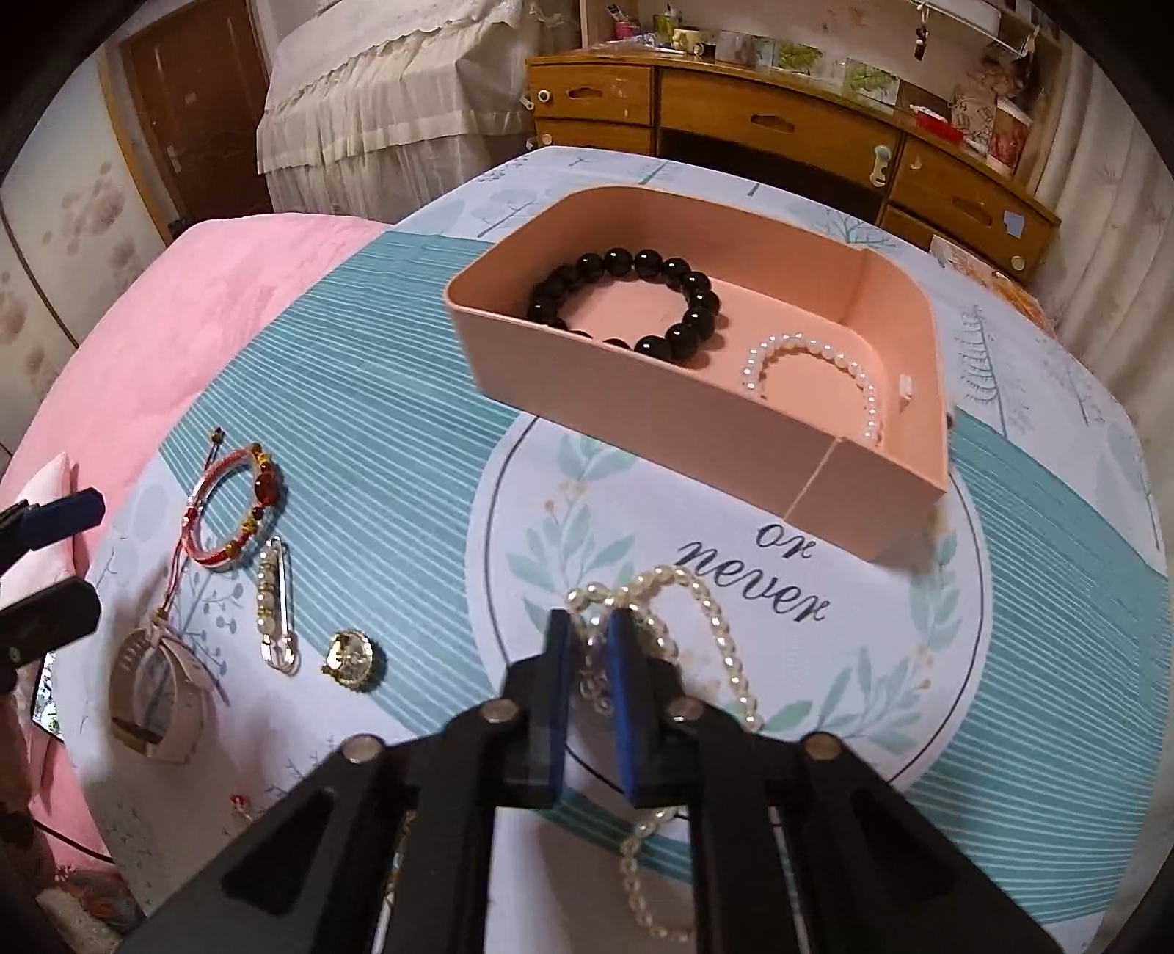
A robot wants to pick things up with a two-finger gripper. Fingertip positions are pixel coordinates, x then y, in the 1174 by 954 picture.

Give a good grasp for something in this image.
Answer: [[840, 426], [952, 502]]

